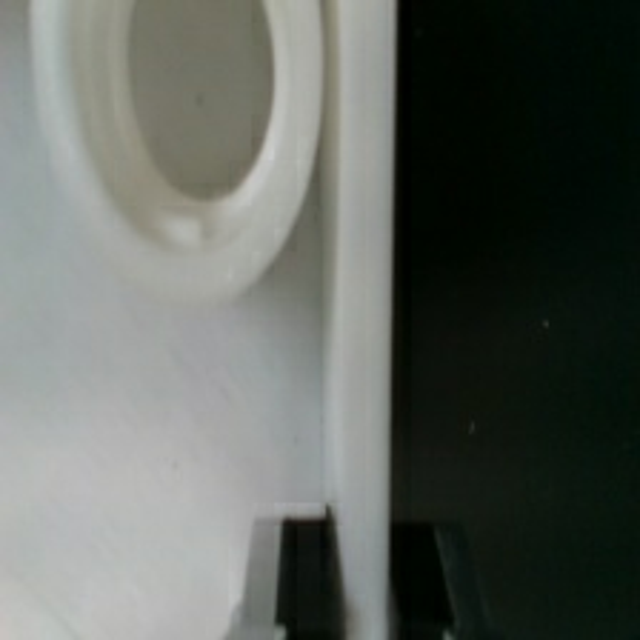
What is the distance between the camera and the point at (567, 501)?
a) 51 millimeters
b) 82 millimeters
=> b
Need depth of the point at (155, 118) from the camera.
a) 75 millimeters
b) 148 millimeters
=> a
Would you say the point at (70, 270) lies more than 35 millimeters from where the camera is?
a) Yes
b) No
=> a
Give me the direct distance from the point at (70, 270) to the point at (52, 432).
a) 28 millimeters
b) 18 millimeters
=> b
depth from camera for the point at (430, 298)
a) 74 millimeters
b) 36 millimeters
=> a
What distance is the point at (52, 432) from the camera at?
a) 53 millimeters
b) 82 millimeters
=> b
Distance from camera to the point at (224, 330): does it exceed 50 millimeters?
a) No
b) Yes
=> b
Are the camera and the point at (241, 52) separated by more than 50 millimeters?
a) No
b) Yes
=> b
